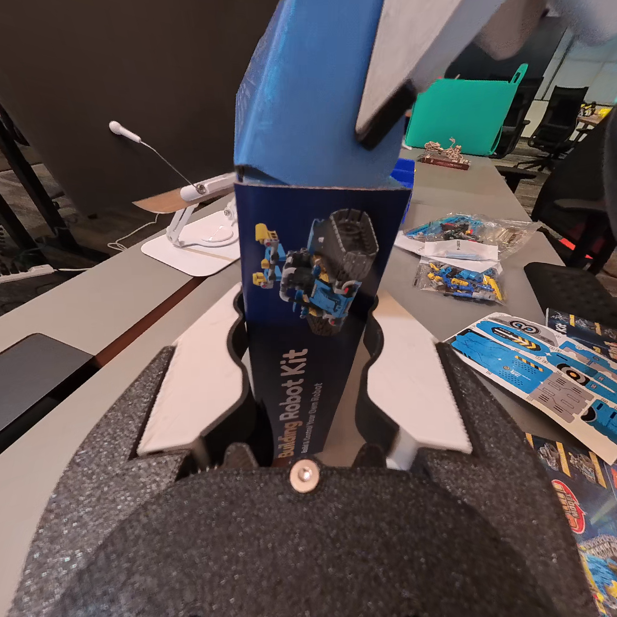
<question>Tell me how far into the scene pixel (299,338) sits, measured from the camera.</question>
<answer>4.7 in.</answer>
<question>Measure pixel (282,177) to pixel (344,43), straight line.</question>
<answer>1.2 in.</answer>
<question>I want the one farther from the camera, pixel (546,161) or pixel (494,606).</question>
<answer>Pixel (546,161).</answer>
